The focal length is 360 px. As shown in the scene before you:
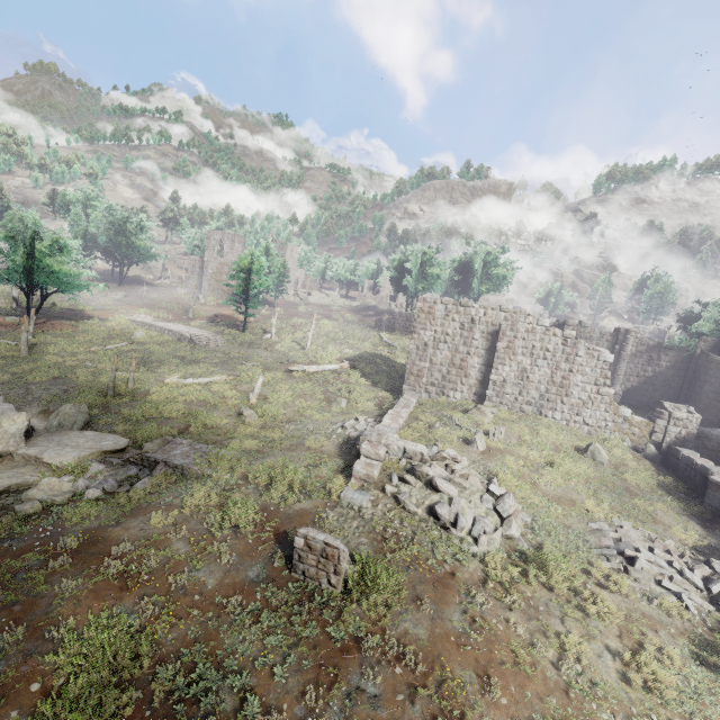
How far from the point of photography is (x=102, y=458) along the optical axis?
13.4 meters

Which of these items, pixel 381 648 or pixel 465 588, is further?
pixel 465 588

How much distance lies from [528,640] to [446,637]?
2132 millimetres

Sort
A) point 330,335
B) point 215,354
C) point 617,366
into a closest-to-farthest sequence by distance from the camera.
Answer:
point 617,366
point 215,354
point 330,335

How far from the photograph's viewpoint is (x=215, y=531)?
9648mm

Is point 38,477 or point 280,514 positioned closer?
point 280,514

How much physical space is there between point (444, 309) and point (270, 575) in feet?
57.1

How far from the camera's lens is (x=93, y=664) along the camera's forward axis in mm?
6191

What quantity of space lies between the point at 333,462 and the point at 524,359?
1362 cm

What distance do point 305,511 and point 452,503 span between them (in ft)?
15.1

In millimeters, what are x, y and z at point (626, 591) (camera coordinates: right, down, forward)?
(7466, 6487, 10102)

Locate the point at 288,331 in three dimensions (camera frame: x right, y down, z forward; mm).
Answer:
(-8421, -3382, 42438)

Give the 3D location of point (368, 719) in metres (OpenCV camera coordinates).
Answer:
(0.15, 6.46, 6.47)

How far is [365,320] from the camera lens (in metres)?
51.6

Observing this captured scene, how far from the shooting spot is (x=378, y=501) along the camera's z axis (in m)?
11.5

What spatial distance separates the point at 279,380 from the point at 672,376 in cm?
2903

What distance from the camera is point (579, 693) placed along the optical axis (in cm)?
753

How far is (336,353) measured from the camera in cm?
3091

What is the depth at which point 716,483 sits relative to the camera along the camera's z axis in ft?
48.8

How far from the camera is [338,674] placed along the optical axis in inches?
277

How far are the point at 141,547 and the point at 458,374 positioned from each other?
1814cm

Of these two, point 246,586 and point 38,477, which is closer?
point 246,586

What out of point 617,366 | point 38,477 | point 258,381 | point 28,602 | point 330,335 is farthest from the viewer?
point 330,335
